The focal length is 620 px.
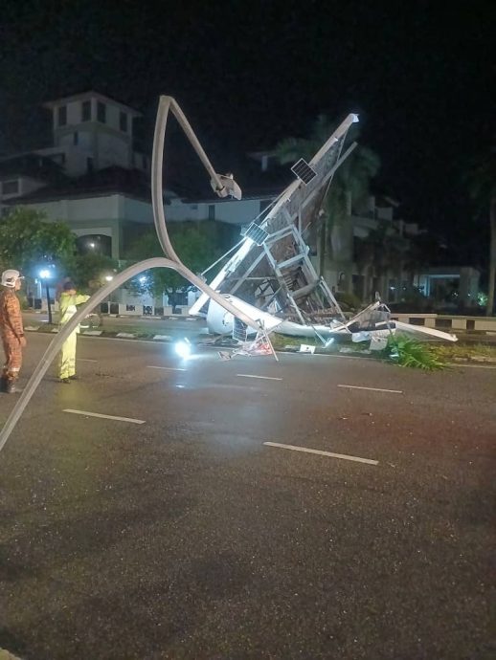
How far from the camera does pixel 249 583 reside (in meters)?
3.90

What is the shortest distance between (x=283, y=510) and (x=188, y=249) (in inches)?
1146

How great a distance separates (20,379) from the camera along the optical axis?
36.7ft

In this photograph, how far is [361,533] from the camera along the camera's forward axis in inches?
182

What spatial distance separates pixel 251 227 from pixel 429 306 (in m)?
33.4

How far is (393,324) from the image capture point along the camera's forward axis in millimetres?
15633

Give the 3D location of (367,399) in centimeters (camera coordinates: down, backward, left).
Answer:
(110, -977, -188)

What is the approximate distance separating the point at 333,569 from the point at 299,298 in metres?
14.9

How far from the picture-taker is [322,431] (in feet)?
25.1

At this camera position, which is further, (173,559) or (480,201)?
(480,201)

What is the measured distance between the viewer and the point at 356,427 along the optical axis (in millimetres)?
7926

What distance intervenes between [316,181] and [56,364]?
31.2 ft

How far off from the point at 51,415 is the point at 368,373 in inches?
258

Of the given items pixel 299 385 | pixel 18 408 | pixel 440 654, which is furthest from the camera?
pixel 299 385

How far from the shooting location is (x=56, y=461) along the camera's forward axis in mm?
6395

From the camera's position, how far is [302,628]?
3408mm

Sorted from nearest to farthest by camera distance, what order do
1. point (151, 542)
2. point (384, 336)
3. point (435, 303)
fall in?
1. point (151, 542)
2. point (384, 336)
3. point (435, 303)

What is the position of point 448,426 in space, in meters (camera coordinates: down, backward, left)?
(1.25, -8.02, -2.60)

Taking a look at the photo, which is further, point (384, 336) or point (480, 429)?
point (384, 336)

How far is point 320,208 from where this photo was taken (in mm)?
19844

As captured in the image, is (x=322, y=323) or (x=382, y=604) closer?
(x=382, y=604)

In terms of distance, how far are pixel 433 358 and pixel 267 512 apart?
9.41m

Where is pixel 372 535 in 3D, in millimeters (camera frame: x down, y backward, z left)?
(1527, -4594, -922)
